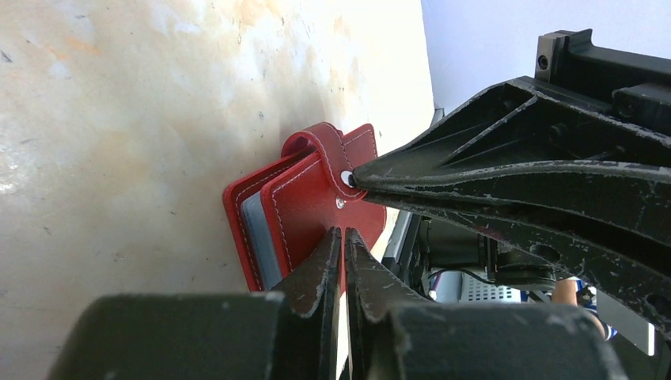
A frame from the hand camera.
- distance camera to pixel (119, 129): 87 millimeters
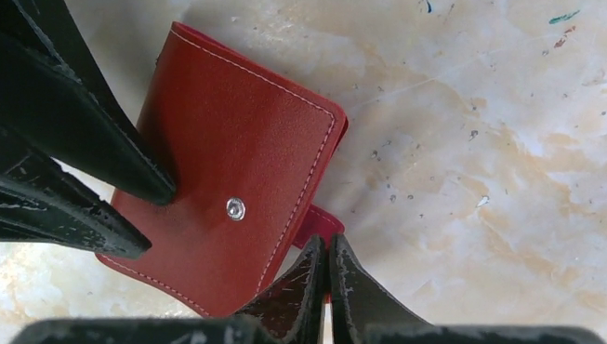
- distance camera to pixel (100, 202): 125 millimeters
